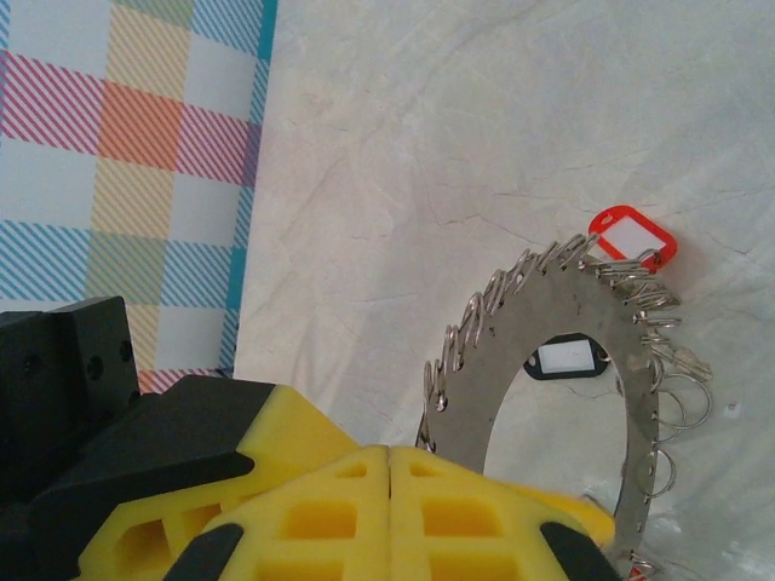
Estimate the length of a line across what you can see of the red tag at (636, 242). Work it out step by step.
Real size ≈ 3.6 cm
Opposite edges: (598, 215), (665, 262)
Size in the image = √((665 − 598)² + (262 − 215)²) = 82 px
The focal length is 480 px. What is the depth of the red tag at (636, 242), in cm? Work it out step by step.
Depth = focal length × real size ÷ size in the image = 480 × 3.6 ÷ 82 = 21.1 cm
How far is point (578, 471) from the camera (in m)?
0.231
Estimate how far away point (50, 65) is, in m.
0.514
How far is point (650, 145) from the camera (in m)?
0.214
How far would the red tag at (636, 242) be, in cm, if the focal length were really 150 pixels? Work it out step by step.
Depth = focal length × real size ÷ size in the image = 150 × 3.6 ÷ 82 = 6.6 cm
